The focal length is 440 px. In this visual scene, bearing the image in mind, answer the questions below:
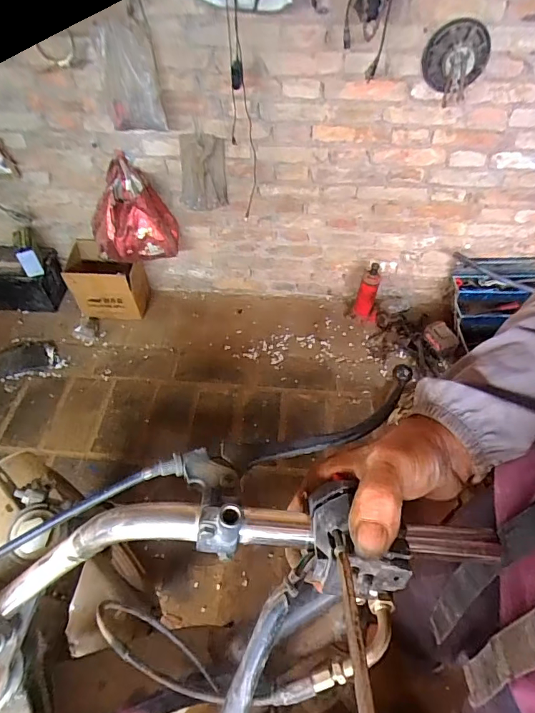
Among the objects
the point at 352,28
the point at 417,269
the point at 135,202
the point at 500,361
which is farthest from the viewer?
the point at 417,269

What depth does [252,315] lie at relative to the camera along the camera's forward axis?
6.390 feet

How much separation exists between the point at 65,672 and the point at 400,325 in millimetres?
1677

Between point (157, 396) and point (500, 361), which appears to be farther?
point (157, 396)

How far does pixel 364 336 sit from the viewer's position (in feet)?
6.06

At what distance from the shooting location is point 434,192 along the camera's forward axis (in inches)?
64.18

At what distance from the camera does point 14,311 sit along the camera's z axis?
1.90 meters

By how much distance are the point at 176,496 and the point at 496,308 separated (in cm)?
138.9

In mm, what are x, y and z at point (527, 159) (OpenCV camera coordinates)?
(891, -675, 1513)

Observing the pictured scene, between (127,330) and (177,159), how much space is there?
75.2 cm

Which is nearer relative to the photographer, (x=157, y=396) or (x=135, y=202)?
(x=135, y=202)

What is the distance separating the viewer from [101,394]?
64.66 inches

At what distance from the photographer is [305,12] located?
1.21 meters

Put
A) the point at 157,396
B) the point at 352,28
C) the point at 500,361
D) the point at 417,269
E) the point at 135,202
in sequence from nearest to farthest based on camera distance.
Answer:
the point at 500,361 < the point at 352,28 < the point at 135,202 < the point at 157,396 < the point at 417,269

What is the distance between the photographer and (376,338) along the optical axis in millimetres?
1831

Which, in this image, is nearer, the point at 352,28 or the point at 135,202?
the point at 352,28

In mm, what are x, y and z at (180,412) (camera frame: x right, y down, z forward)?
(-325, 210, 1652)

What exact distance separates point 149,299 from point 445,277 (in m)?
1.27

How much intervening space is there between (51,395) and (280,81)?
1.34m

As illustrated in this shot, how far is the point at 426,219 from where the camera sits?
1694 mm

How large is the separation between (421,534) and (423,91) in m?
1.53

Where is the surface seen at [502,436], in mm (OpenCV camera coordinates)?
(158, 54, 298)

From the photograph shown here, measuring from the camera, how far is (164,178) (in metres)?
1.57
